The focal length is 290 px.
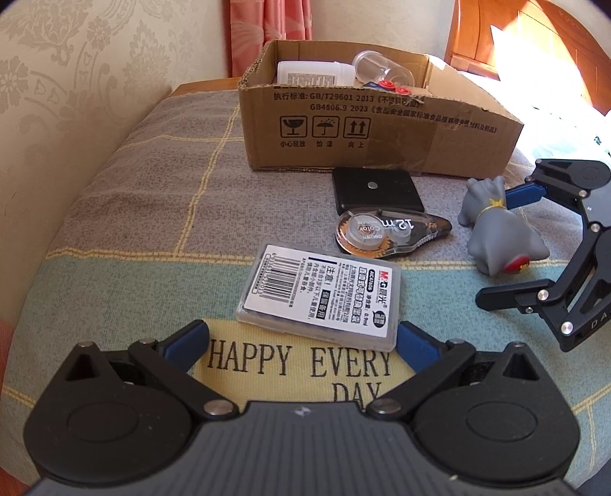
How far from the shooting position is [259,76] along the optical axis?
0.24 m

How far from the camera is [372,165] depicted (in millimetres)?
229

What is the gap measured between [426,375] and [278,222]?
0.489 ft

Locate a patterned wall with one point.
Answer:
[76,95]

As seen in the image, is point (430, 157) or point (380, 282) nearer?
point (380, 282)

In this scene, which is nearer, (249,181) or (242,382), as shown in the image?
(242,382)

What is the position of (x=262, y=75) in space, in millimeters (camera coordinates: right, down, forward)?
(-40, -184, 247)

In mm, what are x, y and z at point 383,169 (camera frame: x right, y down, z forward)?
(70, -75, 230)

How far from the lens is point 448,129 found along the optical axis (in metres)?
0.19

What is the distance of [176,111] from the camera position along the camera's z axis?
30.5 centimetres

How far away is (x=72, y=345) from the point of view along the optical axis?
5.30 inches

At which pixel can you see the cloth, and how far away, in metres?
[152,213], 0.205 metres

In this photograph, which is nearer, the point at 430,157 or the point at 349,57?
the point at 430,157

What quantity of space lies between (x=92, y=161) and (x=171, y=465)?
1.057 ft

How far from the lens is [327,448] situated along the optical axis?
0.04m

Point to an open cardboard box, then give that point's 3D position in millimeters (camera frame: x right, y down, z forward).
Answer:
(382, 129), at (63, -98, 200)

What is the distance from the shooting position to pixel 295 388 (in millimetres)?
133

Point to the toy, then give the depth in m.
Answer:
(492, 229), 0.154 m

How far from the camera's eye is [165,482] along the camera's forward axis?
3.3cm

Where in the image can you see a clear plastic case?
(320, 295)

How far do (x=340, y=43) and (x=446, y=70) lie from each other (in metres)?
0.16

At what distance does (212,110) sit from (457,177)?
0.29 meters

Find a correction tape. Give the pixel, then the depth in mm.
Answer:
(385, 232), 180 mm
